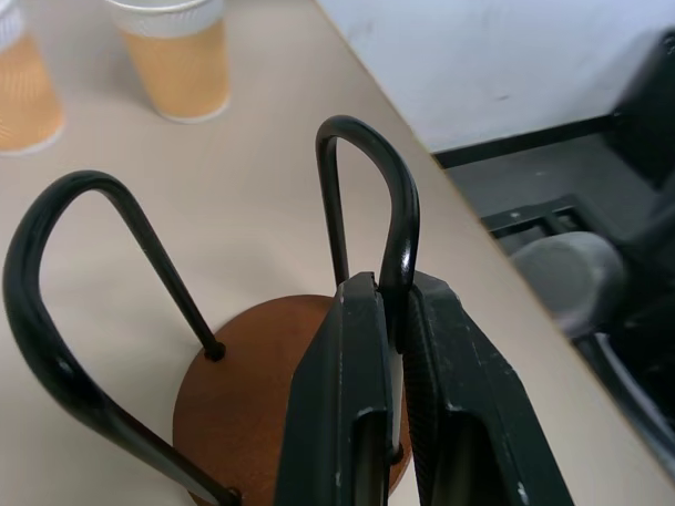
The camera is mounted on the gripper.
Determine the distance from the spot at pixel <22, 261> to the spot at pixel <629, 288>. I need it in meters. 0.407
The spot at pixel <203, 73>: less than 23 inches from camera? Yes
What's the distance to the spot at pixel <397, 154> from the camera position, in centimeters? 9.4
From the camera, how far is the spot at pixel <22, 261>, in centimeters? 8.2
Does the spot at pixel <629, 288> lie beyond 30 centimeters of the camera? Yes
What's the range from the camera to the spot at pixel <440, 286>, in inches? 3.3
